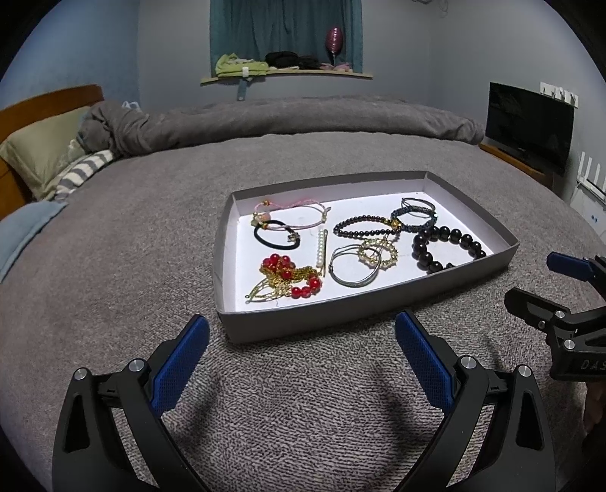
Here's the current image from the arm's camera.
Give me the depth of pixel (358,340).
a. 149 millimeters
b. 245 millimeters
a.
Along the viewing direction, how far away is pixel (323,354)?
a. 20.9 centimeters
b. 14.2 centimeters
b.
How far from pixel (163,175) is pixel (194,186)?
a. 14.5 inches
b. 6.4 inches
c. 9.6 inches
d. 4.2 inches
b.
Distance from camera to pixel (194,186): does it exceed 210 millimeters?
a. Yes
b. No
a.
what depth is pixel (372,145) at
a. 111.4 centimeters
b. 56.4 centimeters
b.
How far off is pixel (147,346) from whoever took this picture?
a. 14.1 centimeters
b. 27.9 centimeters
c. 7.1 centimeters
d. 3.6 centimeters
a.
